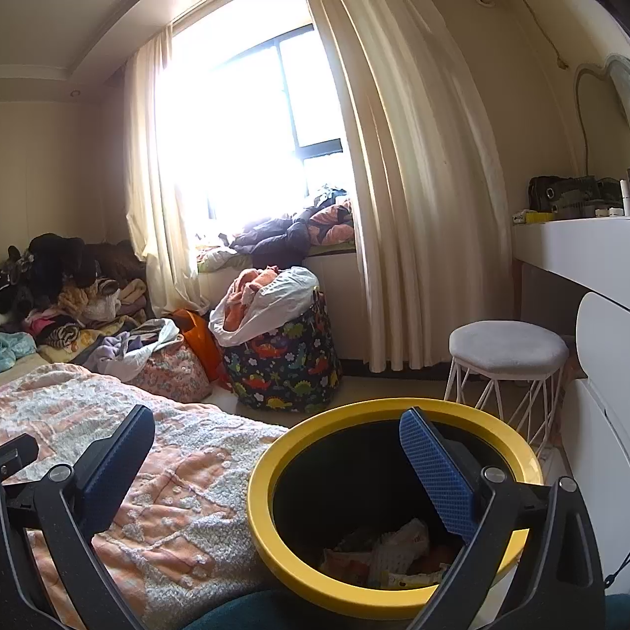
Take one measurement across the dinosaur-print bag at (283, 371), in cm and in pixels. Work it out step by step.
True span ≈ 50.7 cm
Opposite edges: (239, 399), (332, 340)
Apparent span = √((332 - 239)² + (399 - 340)²) = 110 px
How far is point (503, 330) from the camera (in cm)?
67.0
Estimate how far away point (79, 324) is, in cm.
153.4
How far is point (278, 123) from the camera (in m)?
2.03
